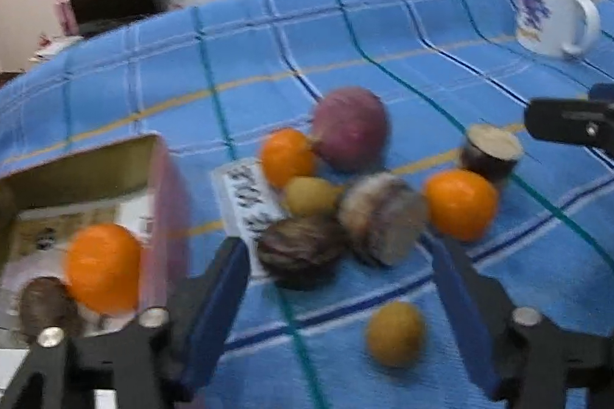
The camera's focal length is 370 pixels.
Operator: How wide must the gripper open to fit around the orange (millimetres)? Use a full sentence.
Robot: In reality, the orange is 31 mm wide.
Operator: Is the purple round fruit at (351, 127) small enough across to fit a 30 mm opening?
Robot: no
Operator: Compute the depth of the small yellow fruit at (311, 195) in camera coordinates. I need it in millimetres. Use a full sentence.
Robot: The scene depth at the small yellow fruit at (311, 195) is 193 mm.
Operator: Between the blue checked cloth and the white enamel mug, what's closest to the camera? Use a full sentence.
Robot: Checking the blue checked cloth against the white enamel mug, the one with less depth is the blue checked cloth.
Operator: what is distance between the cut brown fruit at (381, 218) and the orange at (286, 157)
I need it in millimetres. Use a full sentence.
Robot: As the crow flies, the cut brown fruit at (381, 218) to the orange is 72 mm.
